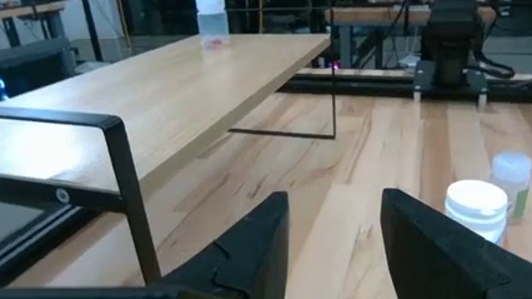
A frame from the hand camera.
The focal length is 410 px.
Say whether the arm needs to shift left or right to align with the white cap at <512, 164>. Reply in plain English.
The white cap at <512, 164>? right.
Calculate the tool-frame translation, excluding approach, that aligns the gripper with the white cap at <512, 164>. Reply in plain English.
Go 19.0cm right and 9.5cm down.
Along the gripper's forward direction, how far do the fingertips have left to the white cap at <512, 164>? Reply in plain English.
Close to 24.7cm.
